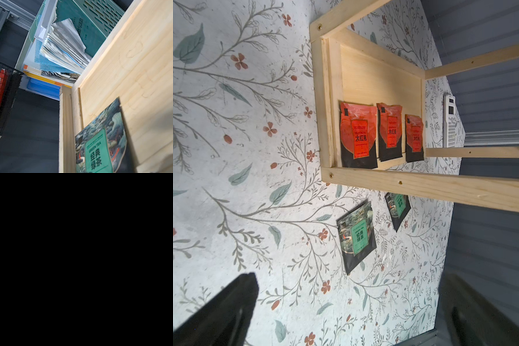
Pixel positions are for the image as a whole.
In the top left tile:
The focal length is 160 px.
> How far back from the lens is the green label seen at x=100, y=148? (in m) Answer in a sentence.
The z-distance from the camera to the green label seen at x=100, y=148 is 0.147 m.
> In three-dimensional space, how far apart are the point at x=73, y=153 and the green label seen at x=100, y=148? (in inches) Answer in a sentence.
The distance separating the point at x=73, y=153 and the green label seen at x=100, y=148 is roughly 2.0 in.
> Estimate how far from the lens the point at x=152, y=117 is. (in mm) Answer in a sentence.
From the lens, the point at x=152, y=117 is about 110 mm away.
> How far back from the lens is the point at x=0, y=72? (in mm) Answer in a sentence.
From where the picture was taken, the point at x=0, y=72 is about 463 mm away.
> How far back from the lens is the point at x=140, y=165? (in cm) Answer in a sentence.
The point at x=140, y=165 has a depth from the camera of 10.5 cm.
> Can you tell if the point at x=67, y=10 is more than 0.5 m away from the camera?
No
